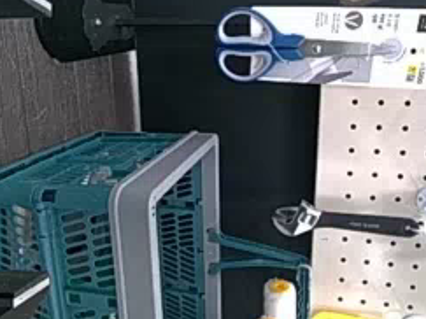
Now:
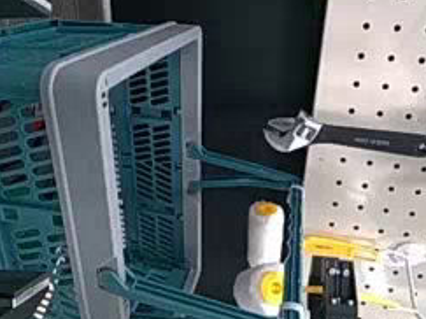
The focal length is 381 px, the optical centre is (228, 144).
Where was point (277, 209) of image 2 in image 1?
[289, 286]
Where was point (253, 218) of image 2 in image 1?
[267, 295]
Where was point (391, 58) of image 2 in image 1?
[377, 152]
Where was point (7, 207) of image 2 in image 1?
[72, 293]
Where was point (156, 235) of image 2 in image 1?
[181, 314]
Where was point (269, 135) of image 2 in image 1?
[277, 222]
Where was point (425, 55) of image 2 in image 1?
[405, 148]
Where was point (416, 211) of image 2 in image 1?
[416, 284]
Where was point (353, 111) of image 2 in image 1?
[349, 196]
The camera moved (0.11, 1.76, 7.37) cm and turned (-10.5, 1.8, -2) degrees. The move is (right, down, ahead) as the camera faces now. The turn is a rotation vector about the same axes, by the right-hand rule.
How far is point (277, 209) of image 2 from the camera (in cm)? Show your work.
In image 1: (289, 286)
Lens distortion: small
Without the rotation = (289, 286) rotated by (10.5, -1.8, 2) degrees = (271, 212)
Shift in x = 271 - 277 = -6 px, too small to triangulate
Estimated depth ~ 45.0 cm
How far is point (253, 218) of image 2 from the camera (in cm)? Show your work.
In image 1: (267, 295)
Lens distortion: small
Without the rotation = (267, 295) rotated by (10.5, -1.8, 2) degrees = (249, 220)
Shift in x = 249 - 253 = -4 px, too small to triangulate
Estimated depth ~ 44.8 cm
